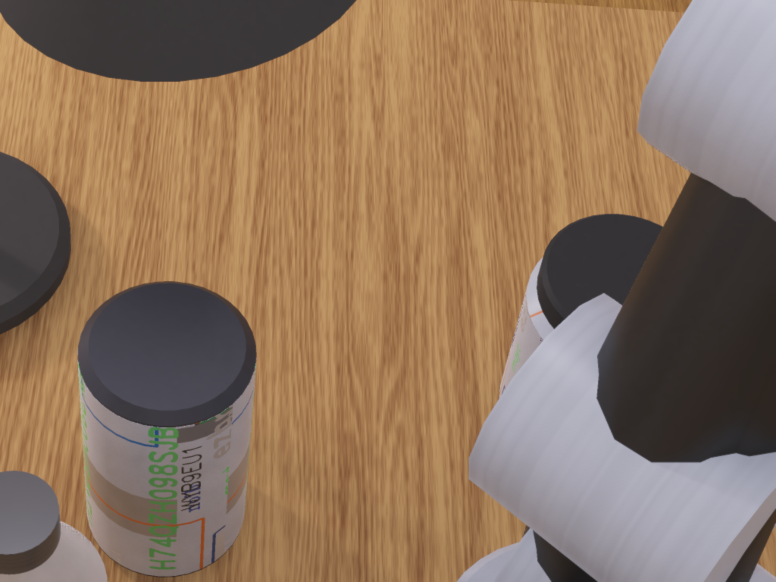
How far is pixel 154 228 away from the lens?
843 millimetres

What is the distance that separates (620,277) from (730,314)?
8.47 inches

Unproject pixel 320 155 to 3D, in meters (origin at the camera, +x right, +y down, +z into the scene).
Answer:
(-0.033, -0.067, 0.882)

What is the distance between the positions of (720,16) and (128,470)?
30.3 cm

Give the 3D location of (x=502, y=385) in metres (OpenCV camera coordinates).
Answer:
(0.051, 0.042, 0.789)

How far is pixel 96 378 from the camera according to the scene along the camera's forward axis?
0.643 m

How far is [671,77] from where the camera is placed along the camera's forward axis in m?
0.484

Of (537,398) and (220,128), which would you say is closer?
(537,398)

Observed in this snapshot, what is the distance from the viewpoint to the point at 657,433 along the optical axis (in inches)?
21.24

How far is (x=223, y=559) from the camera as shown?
74.0 centimetres

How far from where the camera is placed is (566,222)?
872 millimetres

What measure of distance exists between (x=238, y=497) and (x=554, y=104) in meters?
0.312

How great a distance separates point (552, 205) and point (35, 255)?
25.4 cm

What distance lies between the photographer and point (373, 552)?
0.749 m

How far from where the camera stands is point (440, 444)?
786 millimetres

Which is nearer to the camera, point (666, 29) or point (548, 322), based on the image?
point (548, 322)

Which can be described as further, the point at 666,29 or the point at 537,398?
the point at 666,29

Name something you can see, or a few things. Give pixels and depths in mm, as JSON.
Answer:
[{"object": "can", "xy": [166, 426], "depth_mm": 638}]
